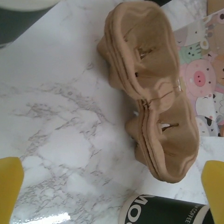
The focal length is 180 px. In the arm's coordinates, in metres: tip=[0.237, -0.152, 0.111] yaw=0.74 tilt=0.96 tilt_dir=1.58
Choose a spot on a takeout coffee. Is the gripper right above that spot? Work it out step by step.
Takeout coffee: pixel (167, 212)
Where the gripper would land: (38, 153)
Gap right in the picture: about 0.114 m
Gap up in the picture: about -0.062 m
Picture right, in the arm's axes = (cos(yaw), sin(yaw)) = (cos(0.74), sin(0.74)) = (0.738, 0.674)
Picture up, in the arm's axes = (-sin(yaw), cos(yaw)) = (-0.674, 0.738)
Move = gap right * picture right + gap up * picture up = 0.114 * (0.738, 0.674) + (-0.062) * (-0.674, 0.738) = (0.126, 0.031) m
Target = tip + move = (0.237, -0.152) + (0.126, 0.031) = (0.363, -0.121) m
Distance to move = sqrt(0.126^2 + 0.031^2) = 0.130 m
Lined up (within 0.02 m)? 0.130 >= 0.02, so no
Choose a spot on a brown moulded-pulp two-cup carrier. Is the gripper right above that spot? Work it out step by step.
Brown moulded-pulp two-cup carrier: pixel (149, 89)
Where the gripper would land: (38, 153)
Gap right in the picture: about 0.102 m
Gap up in the picture: about 0.070 m
Picture right, in the arm's axes = (cos(yaw), sin(yaw)) = (cos(0.74), sin(0.74)) = (0.738, 0.674)
Picture up, in the arm's axes = (-sin(yaw), cos(yaw)) = (-0.674, 0.738)
Move = gap right * picture right + gap up * picture up = 0.102 * (0.738, 0.674) + 0.070 * (-0.674, 0.738) = (0.028, 0.120) m
Target = tip + move = (0.237, -0.152) + (0.028, 0.120) = (0.265, -0.032) m
Distance to move = sqrt(0.028^2 + 0.120^2) = 0.123 m
Lined up (within 0.02 m)? 0.123 >= 0.02, so no
